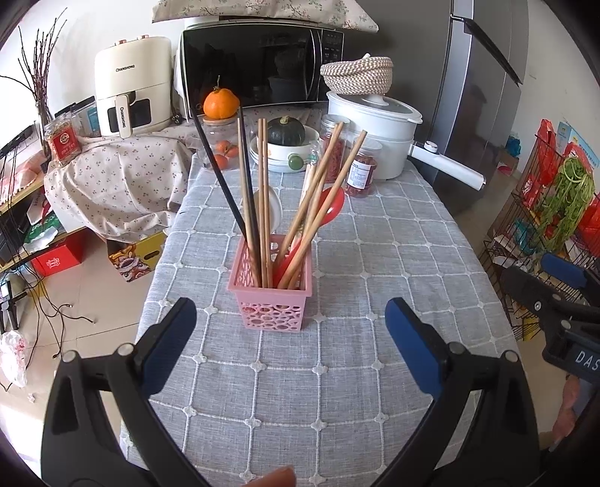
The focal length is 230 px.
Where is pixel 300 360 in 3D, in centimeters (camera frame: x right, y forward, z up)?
(1.3, 24.1, -14.6)

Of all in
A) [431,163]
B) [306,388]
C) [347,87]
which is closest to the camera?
[306,388]

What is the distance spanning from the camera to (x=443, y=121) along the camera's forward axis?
484 millimetres

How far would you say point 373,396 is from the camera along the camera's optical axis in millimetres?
205

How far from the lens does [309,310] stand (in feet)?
0.949

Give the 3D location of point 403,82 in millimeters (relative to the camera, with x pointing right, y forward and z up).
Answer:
(357, 543, 481)

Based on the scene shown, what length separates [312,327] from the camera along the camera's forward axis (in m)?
0.272

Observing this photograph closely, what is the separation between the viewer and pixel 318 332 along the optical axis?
268mm

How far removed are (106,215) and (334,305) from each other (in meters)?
0.646

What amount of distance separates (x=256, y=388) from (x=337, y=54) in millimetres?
776

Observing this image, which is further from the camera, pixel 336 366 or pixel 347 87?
pixel 347 87

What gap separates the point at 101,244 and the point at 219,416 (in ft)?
3.021

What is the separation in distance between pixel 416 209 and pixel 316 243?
9.99 inches

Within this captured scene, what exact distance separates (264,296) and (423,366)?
0.514ft

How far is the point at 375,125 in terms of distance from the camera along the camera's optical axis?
406 mm

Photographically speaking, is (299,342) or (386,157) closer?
(299,342)

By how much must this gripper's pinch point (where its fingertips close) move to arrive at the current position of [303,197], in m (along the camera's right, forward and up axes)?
(0.014, 0.090, 0.072)

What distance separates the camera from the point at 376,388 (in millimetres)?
211

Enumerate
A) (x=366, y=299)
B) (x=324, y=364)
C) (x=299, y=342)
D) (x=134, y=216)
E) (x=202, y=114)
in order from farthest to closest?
(x=134, y=216) → (x=202, y=114) → (x=366, y=299) → (x=299, y=342) → (x=324, y=364)

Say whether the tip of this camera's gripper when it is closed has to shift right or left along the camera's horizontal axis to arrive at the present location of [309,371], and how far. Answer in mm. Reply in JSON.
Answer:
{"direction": "right", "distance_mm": 23}

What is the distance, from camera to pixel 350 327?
272 millimetres

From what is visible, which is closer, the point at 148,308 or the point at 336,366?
the point at 336,366

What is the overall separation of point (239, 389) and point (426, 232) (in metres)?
0.417

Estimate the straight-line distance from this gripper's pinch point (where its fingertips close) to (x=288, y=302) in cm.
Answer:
8.6

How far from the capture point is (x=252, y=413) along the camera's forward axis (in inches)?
7.51

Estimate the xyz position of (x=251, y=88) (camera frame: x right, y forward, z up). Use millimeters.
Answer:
(-101, 511, 386)

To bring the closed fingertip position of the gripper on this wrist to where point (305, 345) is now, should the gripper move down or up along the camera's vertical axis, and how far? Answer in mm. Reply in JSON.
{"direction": "down", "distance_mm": 97}
